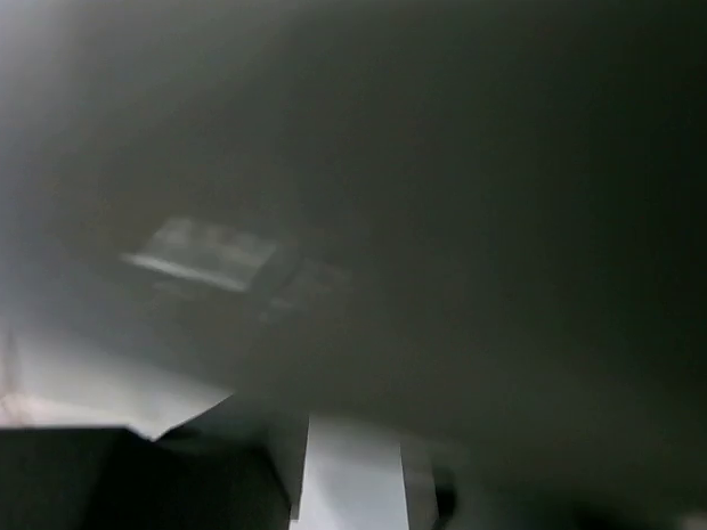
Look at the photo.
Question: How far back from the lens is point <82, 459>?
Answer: Point <82, 459> sits about 1.3 inches away.

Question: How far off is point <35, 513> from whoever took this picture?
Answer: I'd say 1.2 inches.

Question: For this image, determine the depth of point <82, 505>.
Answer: Point <82, 505> sits about 1.3 inches away.

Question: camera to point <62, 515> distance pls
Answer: Somewhere near 1.2 inches.

